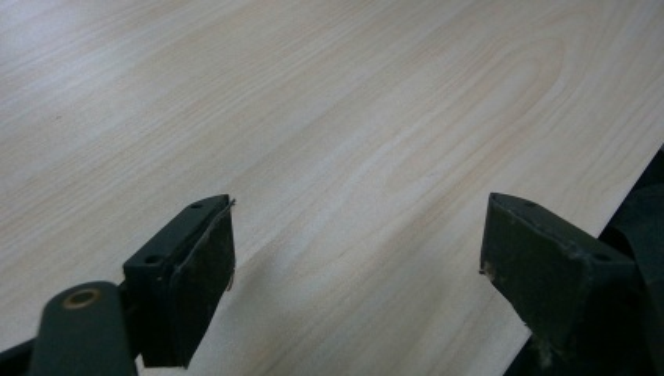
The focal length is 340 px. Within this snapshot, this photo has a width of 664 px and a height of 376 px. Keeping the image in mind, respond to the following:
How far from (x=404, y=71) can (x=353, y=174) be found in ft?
0.203

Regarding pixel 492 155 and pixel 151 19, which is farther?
pixel 151 19

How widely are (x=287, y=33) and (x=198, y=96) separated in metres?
0.056

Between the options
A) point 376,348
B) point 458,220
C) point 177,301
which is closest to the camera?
point 177,301

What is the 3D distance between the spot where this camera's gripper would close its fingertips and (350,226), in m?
0.014

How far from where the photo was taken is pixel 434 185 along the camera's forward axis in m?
0.134

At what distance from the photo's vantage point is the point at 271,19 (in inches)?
6.85

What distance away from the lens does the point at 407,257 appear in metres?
0.120

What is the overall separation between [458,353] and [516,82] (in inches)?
4.88

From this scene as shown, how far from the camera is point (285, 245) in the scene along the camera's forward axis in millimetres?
121

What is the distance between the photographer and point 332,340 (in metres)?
0.108

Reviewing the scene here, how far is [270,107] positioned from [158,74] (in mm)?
56

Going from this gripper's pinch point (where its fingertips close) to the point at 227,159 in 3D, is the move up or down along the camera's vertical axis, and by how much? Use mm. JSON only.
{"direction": "up", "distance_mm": 19}

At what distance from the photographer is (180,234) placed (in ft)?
0.238

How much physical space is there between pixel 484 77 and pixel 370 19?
65 mm

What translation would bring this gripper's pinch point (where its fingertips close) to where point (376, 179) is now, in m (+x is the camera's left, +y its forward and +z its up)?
(-0.008, 0.020, 0.011)

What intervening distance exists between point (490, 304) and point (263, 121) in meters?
0.111

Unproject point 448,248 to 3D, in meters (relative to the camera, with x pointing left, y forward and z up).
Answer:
(-0.042, 0.122, -0.022)

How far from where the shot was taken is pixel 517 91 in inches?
6.16

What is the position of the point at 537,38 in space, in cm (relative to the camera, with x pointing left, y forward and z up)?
(-10.5, 17.3, 7.7)

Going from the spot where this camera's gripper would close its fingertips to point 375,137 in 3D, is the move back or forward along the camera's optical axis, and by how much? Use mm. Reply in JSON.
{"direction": "forward", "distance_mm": 29}

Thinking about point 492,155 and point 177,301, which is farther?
point 492,155

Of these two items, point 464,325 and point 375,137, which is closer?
point 464,325

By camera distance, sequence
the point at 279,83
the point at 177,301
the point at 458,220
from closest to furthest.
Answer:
the point at 177,301
the point at 458,220
the point at 279,83

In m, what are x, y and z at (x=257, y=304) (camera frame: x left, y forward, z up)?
(0.025, 0.112, -0.038)

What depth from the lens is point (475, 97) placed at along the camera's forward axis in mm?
154

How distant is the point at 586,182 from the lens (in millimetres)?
136
